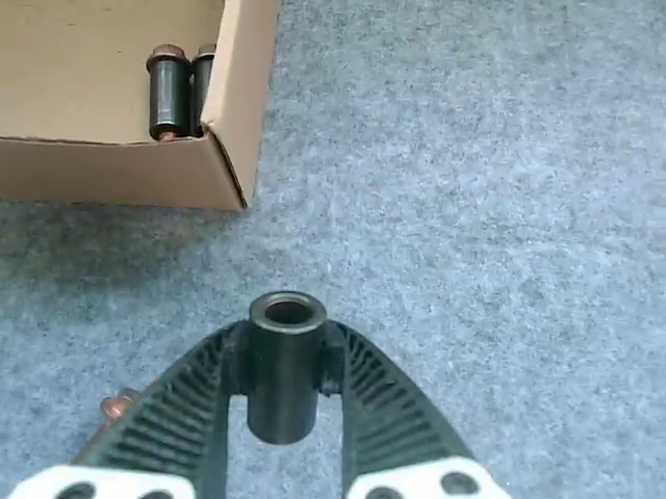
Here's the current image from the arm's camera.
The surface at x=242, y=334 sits 118 mm from the camera.
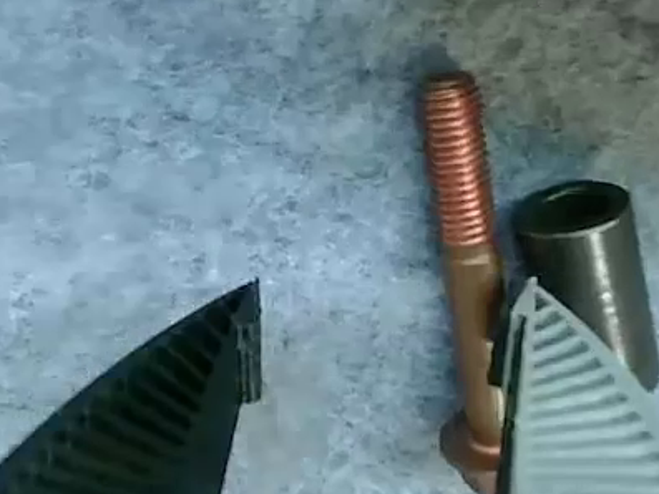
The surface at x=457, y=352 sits 125 mm from the camera.
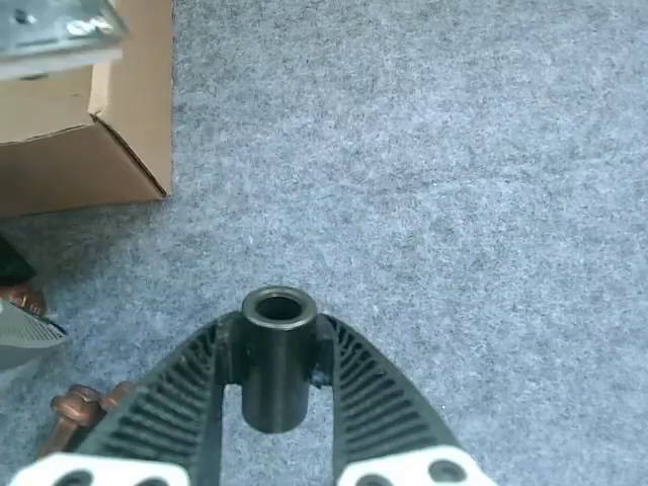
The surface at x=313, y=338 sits 114 mm from the camera.
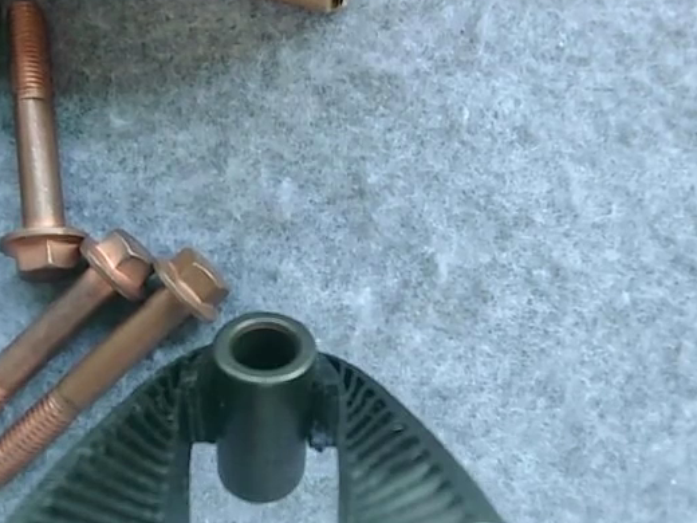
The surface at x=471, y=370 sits 155 mm from the camera.
